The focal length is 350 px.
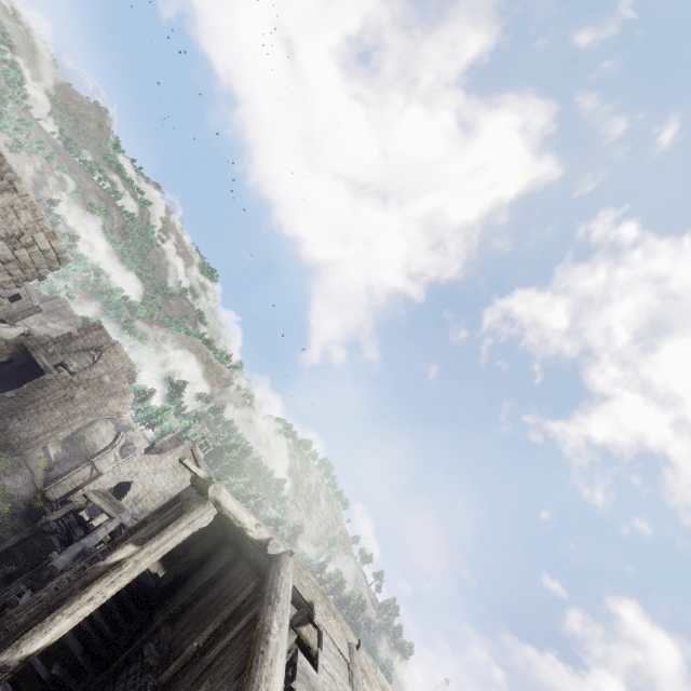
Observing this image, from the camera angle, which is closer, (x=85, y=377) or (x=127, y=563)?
(x=127, y=563)

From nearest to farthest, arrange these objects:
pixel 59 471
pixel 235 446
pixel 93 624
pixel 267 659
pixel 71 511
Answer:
pixel 267 659, pixel 93 624, pixel 71 511, pixel 59 471, pixel 235 446

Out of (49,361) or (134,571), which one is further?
(49,361)

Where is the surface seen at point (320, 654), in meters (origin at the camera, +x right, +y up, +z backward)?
(-0.49, -5.98, -6.68)

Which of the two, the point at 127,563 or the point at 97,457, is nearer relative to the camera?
the point at 127,563

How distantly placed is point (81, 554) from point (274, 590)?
11687mm

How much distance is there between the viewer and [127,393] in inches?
1332

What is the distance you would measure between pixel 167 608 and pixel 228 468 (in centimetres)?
7356

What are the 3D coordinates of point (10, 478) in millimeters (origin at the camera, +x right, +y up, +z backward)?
(-24667, -9811, -25422)

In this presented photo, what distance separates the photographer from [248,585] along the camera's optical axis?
789cm

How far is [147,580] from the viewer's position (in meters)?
10.3

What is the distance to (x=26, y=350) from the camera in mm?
27984

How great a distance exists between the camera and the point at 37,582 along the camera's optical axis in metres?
11.3

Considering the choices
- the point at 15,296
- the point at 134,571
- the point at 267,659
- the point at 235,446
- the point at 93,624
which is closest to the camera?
the point at 267,659

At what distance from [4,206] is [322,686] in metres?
17.6

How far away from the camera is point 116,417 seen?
3303cm

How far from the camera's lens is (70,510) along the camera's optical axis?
22.6m

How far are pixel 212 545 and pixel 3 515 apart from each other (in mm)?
20871

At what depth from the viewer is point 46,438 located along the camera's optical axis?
98.2 ft

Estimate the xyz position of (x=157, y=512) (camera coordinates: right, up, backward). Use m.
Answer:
(-5.93, -5.25, -10.88)

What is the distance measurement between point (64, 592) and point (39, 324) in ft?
216

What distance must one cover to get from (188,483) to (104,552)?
87.8 feet

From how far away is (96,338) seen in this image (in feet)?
110
